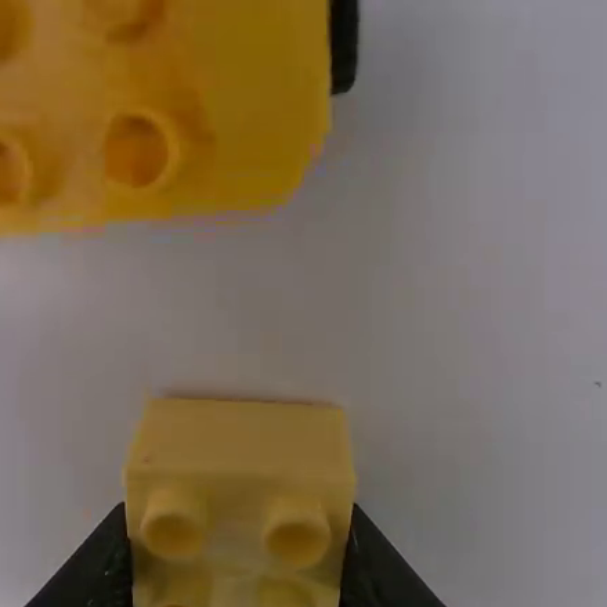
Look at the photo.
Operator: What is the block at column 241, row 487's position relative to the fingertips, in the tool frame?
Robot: Move the gripper 0.1 cm to the right, 1.9 cm up and 1.0 cm back.
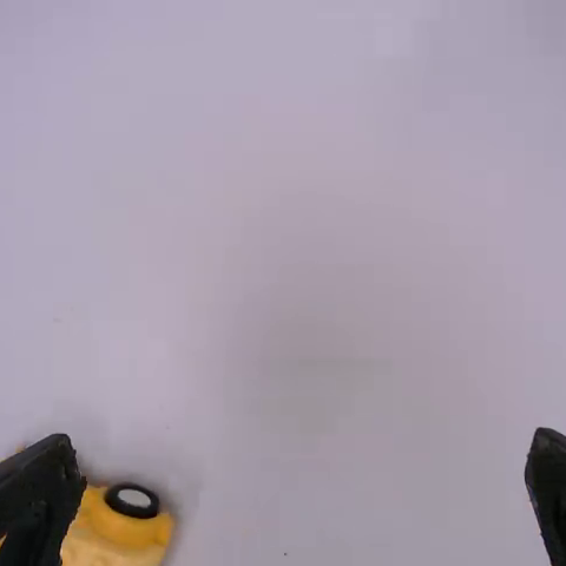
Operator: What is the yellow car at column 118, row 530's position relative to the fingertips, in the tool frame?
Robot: Move the gripper 8.3 cm to the left, 11.6 cm down and 6.8 cm forward.
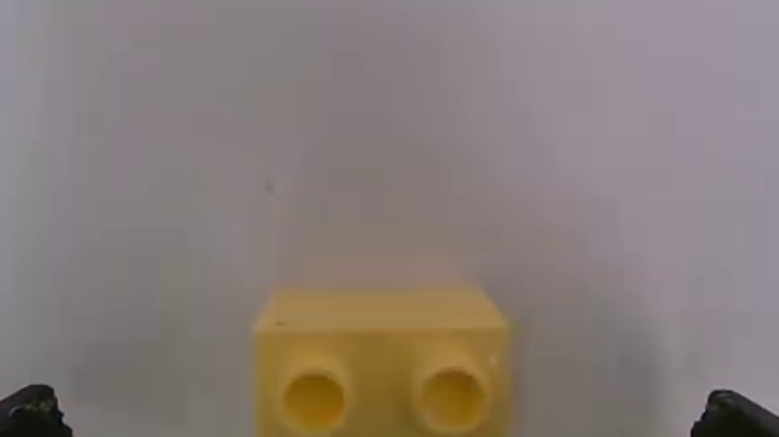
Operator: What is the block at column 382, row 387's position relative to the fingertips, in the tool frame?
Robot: Move the gripper 0.0 cm to the right, 1.1 cm up and 0.4 cm back.
